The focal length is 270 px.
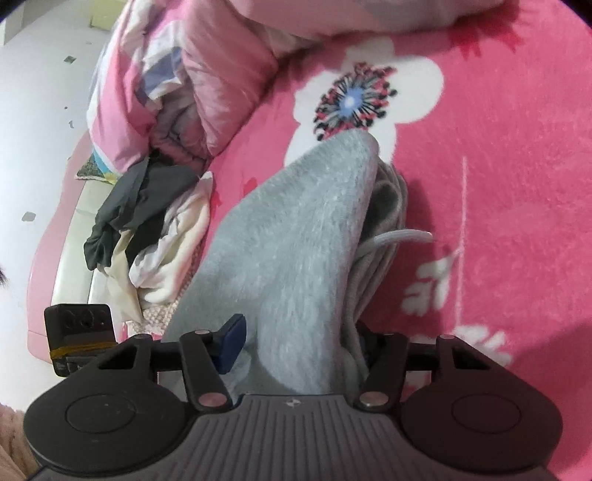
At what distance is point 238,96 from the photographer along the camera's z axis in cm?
50.1

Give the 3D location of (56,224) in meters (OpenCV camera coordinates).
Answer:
(-1.232, -0.146, 1.039)

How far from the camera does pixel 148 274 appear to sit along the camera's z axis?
0.531 meters

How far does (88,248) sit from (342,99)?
65.5cm

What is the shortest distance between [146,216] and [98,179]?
1037 millimetres

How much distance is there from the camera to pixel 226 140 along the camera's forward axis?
61.6 cm

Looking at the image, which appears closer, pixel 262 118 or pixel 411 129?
pixel 411 129

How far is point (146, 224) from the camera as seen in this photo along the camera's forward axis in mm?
527

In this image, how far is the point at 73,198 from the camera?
112.3cm

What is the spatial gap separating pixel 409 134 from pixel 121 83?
1.956ft

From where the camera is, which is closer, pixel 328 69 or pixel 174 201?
pixel 328 69

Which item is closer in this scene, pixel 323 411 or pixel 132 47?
pixel 323 411

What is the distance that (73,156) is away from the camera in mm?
1154

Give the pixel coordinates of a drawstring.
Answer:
(403, 236)

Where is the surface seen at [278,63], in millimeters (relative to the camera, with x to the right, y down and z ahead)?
(-29, -365, 444)

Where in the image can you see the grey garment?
(296, 240)

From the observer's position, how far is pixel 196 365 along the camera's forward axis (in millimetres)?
69

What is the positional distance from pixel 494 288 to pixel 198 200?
561 millimetres

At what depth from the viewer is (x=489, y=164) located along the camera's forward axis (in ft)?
0.530
